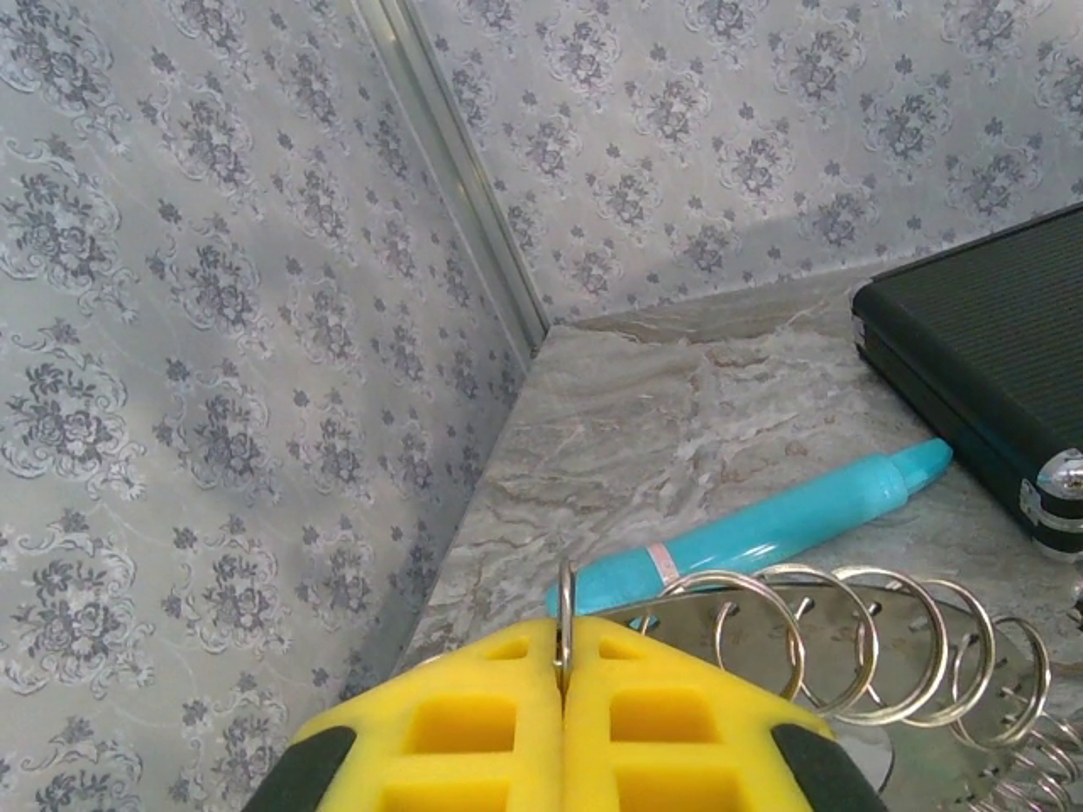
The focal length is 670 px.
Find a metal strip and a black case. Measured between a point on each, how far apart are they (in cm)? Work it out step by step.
Metal strip: pixel (403, 49), depth ≈ 55.9 cm
Black case: pixel (972, 329), depth ≈ 36.1 cm
Difference across the image ≈ 44.1 cm
Depth difference = 55.9 - 36.1 = 19.8 cm
Total distance = √(difference across the image² + depth difference²) = √(44.1² + 19.8²) = 48.3 cm
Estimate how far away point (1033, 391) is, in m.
0.312
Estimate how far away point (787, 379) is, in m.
0.486
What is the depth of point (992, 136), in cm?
50.8
